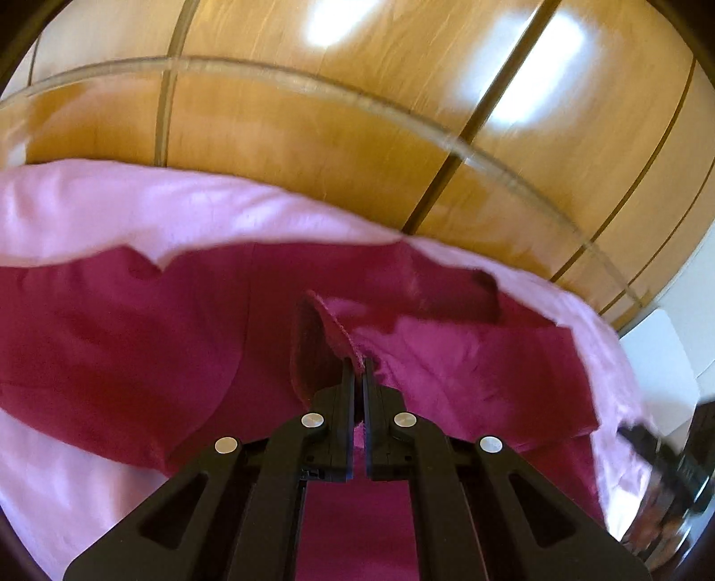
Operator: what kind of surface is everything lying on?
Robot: it's what looks like a bed with a pale pink sheet, up against glossy wooden panels.
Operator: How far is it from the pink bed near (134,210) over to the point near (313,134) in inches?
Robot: Around 7.8 inches, point to point.
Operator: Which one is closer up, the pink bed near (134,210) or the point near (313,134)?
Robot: Should be the pink bed.
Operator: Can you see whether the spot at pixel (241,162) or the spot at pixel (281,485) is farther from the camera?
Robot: The spot at pixel (241,162), by depth.
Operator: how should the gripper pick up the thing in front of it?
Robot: pinch the raised fold of the dark red cloth between the fingers and lift slowly so it doesn't slip or bunch up.
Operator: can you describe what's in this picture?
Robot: a dark red piece of fabric, maybe a garment, is spread out and partly folded over on a pink sheet in front of shiny wood panels, with a black gripper reaching over it and a hand holding something black at the right edge.
